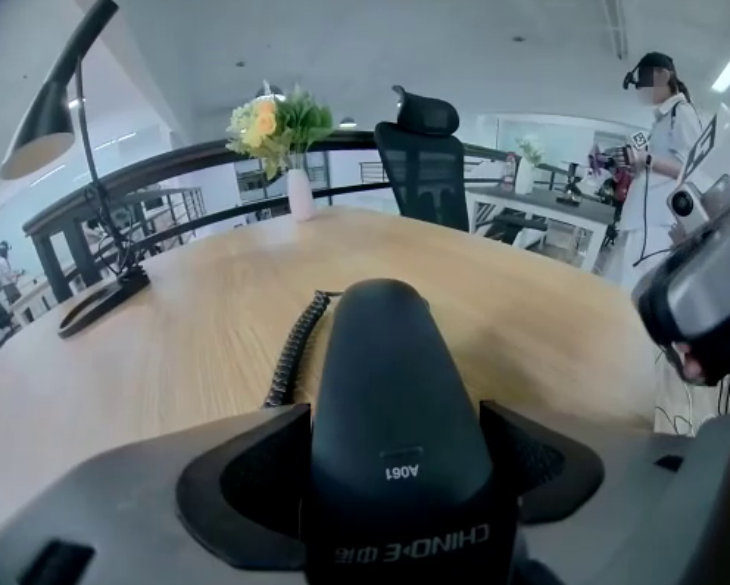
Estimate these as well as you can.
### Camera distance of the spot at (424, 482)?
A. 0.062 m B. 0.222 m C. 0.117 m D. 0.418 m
A.

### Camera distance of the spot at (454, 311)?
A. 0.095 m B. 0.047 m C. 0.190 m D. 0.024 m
C.

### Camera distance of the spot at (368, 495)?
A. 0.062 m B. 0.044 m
A.

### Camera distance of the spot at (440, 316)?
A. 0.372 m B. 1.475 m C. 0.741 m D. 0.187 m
D.

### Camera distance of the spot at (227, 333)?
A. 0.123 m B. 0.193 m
B.

